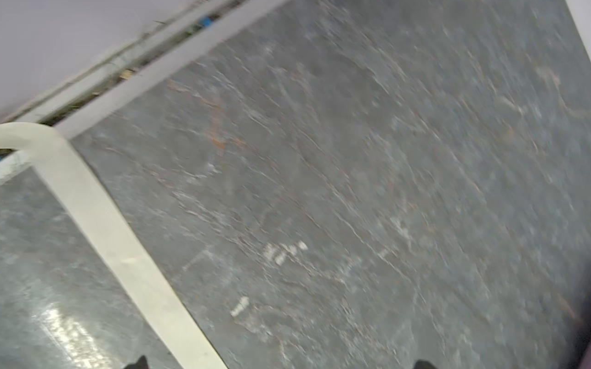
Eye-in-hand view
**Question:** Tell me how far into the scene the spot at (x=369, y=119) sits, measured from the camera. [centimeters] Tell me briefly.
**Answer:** The spot at (x=369, y=119) sits 29.1 centimeters from the camera.

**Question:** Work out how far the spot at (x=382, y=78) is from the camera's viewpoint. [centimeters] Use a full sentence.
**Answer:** Relative to the camera, the spot at (x=382, y=78) sits at a depth of 29.8 centimeters.

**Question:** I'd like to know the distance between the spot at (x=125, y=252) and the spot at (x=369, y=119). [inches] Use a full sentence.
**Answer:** In the real scene, the spot at (x=125, y=252) and the spot at (x=369, y=119) are separated by 9.0 inches, point to point.

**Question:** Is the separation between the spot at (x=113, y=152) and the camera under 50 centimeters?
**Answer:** yes

